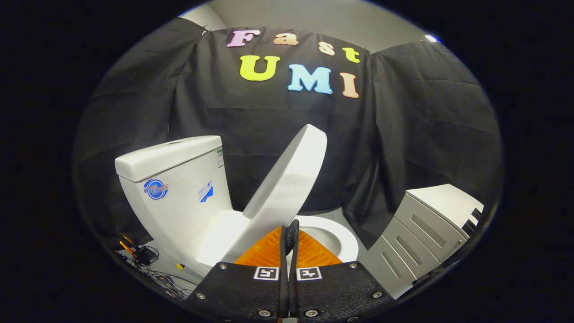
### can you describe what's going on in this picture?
a gripper with orange fingers is in front of a white toilet with its lid partly raised. black cloth hangs behind it with colorful letters spelling "fast umi". there's a pale box-like unit with slots on the right and some cables on the floor at the left.

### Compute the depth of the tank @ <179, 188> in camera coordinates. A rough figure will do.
0.24 metres

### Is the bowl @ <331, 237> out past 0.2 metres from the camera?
yes

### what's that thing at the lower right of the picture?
it's a pale grey or white box-like unit with long dark slots on its front.

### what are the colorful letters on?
the black cloth backdrop

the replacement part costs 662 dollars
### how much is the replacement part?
662 dollars

